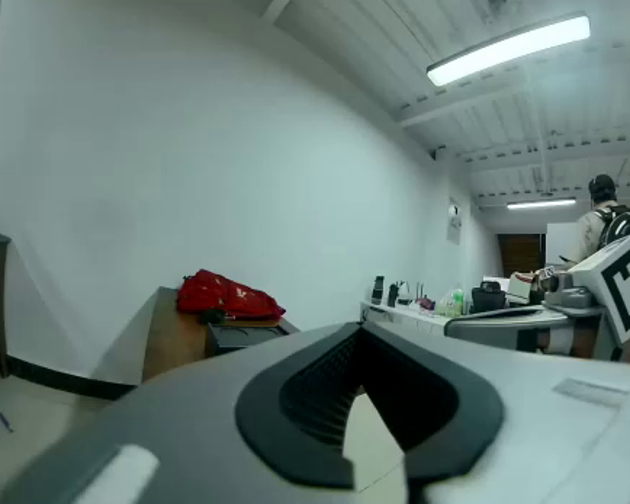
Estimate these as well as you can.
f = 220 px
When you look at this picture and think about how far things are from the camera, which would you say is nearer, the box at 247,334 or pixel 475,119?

box at 247,334

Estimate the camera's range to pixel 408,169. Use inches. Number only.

89.6

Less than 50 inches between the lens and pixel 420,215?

No

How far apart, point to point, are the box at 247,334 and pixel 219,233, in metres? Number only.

0.779

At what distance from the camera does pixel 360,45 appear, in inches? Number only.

54.1

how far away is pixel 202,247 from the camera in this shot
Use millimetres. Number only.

1207

